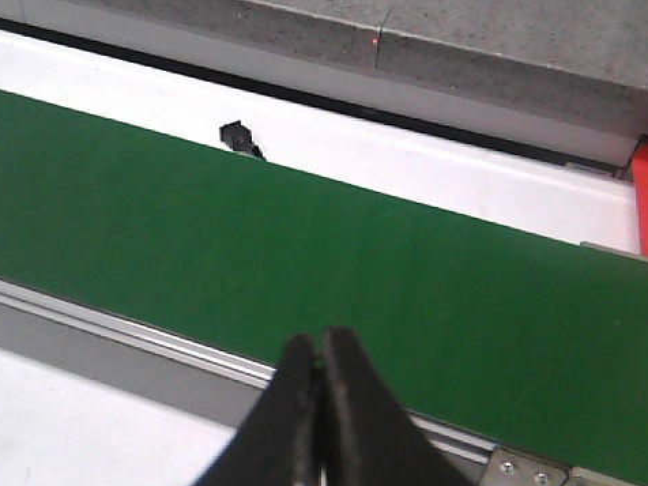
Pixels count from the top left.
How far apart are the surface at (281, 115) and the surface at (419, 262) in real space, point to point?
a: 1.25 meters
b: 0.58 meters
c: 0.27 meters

c

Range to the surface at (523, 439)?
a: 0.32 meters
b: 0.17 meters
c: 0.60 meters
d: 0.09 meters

a

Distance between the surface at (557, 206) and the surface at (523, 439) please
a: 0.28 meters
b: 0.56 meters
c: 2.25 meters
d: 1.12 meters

a

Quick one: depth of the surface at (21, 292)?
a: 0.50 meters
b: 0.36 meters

b

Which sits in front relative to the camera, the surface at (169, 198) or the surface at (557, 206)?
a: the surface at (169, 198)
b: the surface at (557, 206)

a

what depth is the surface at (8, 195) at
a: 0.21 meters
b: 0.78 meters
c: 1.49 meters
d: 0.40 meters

d

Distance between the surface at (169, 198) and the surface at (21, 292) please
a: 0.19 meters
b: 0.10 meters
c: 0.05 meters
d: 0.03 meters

b

